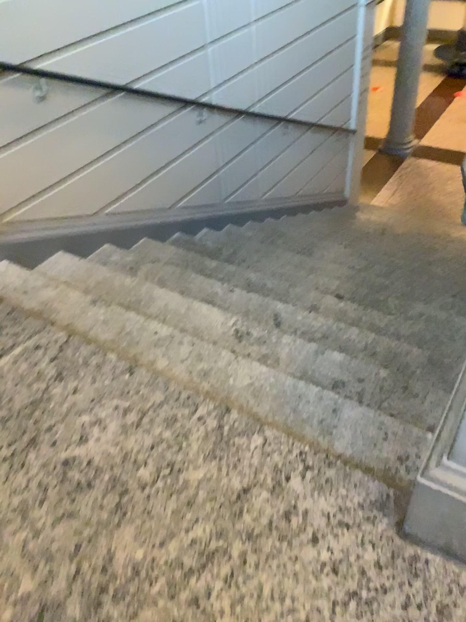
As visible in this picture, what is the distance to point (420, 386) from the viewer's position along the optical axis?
209 cm

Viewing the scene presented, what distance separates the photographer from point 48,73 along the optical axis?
2.59 m

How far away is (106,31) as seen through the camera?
2818 mm

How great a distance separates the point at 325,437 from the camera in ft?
5.52

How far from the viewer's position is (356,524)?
132 cm

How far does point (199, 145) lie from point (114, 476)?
2930 millimetres

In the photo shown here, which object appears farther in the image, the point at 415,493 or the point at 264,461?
the point at 264,461

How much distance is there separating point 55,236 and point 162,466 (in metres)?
1.86

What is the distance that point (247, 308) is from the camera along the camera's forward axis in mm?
2637

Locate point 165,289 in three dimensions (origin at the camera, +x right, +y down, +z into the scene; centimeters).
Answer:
(-35, -8, 270)

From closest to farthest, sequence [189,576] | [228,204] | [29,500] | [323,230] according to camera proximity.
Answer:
[189,576] < [29,500] < [228,204] < [323,230]

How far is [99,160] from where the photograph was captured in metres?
3.06

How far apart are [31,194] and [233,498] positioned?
6.64ft

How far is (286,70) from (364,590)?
14.6ft

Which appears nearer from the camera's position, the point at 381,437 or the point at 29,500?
the point at 29,500

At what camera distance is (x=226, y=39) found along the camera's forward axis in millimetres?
3750

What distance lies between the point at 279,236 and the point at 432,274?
127cm

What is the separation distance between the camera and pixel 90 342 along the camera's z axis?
77.9 inches

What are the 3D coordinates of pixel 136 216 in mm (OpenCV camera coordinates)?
(-643, -590, 3469)

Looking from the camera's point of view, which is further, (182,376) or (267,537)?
(182,376)

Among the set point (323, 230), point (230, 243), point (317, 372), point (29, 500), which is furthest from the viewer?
point (323, 230)

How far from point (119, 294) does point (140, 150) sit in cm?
124

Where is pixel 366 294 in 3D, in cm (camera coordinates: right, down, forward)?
(84, -6, 321)
